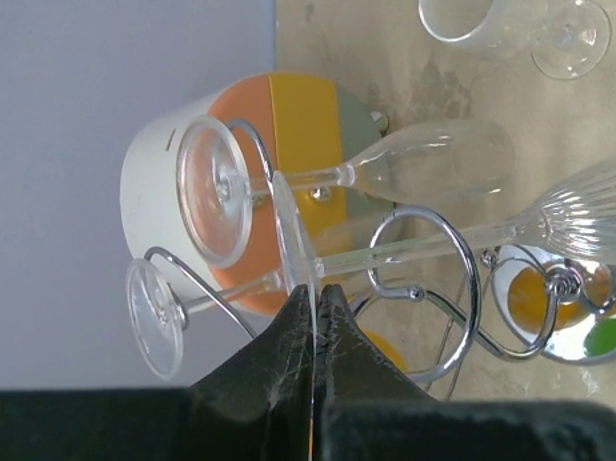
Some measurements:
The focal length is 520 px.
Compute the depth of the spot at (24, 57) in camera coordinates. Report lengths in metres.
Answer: 0.563 m
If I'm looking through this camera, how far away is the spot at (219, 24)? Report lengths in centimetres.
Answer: 69.7 cm
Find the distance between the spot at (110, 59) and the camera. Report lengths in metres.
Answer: 0.616 m
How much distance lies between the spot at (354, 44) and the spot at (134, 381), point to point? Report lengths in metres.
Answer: 0.502 m
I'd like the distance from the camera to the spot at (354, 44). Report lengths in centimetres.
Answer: 61.7 cm
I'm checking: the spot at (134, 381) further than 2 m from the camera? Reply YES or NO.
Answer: NO
